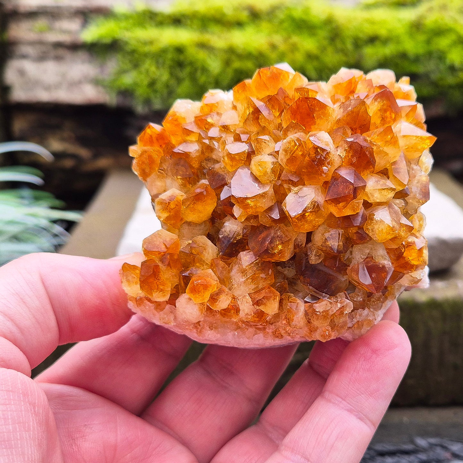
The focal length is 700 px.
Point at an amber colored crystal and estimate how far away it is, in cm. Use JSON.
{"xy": [283, 209], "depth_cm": 17.8}
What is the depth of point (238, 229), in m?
0.183
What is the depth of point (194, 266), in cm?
18.5
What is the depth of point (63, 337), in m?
0.197
